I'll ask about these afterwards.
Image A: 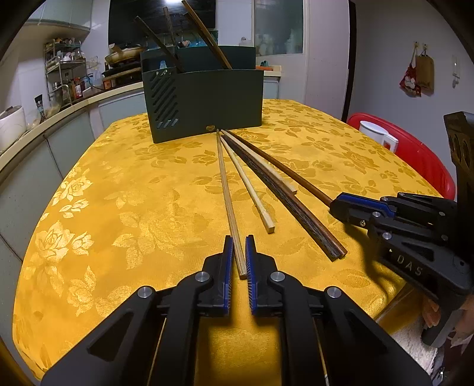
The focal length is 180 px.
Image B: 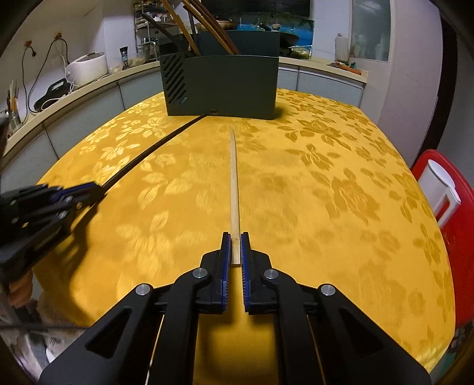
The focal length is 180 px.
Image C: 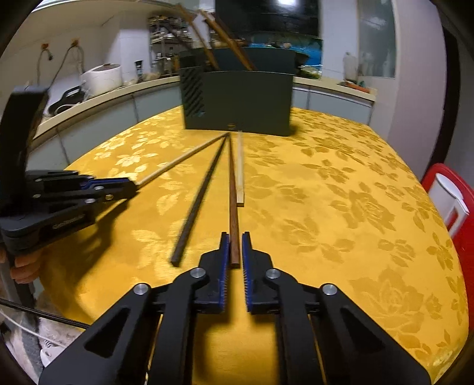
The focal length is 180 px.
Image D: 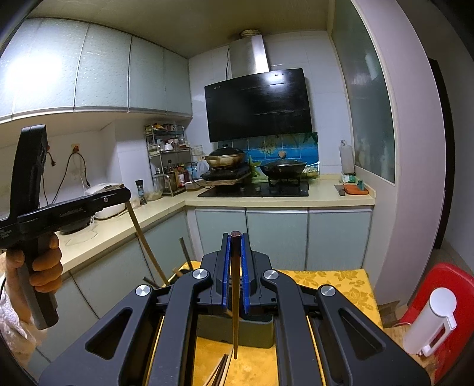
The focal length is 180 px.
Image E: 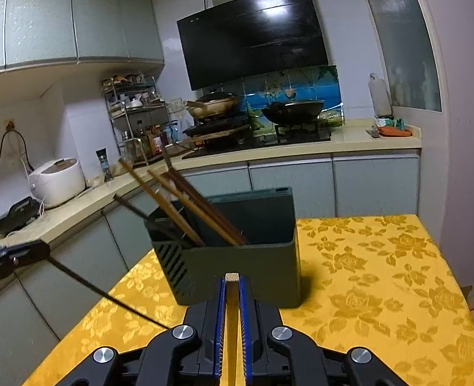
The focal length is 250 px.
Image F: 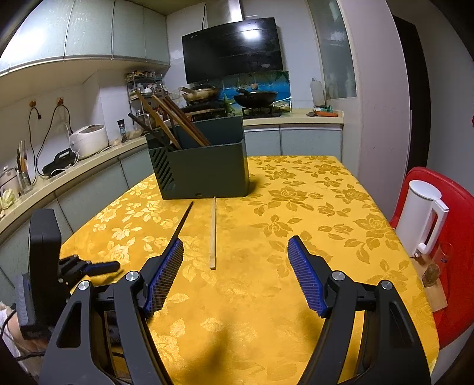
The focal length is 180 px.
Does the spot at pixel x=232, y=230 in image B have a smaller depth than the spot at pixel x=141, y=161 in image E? yes
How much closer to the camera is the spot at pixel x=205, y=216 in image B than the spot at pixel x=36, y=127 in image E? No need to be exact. 980 millimetres
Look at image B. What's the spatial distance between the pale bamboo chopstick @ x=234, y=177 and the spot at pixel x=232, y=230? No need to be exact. approximately 63 millimetres
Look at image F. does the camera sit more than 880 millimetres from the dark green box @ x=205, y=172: no
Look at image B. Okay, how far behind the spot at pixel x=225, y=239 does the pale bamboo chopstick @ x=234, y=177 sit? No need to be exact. approximately 72 millimetres
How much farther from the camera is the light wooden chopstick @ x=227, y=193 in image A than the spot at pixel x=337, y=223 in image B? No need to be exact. 37 millimetres
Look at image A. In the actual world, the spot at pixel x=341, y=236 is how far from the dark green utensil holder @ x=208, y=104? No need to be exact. approximately 272 millimetres
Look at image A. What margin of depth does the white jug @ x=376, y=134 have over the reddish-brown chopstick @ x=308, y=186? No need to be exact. approximately 322 millimetres
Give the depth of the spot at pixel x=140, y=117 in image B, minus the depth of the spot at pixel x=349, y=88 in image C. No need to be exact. -386 millimetres
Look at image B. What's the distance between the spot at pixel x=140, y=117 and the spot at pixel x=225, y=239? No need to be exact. approximately 356 millimetres
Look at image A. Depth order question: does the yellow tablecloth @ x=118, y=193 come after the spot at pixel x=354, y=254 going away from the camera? yes
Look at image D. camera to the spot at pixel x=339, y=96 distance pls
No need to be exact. approximately 1126 millimetres
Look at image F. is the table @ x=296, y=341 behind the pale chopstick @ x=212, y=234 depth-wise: no
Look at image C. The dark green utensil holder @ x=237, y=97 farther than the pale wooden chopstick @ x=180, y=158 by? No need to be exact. approximately 48 millimetres
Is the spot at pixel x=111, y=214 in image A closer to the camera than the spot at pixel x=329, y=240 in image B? no
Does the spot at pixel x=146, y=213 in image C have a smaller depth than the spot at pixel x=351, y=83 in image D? yes
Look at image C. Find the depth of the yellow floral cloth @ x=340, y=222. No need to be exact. approximately 144 millimetres
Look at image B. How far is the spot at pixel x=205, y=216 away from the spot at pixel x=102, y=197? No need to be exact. approximately 124 millimetres
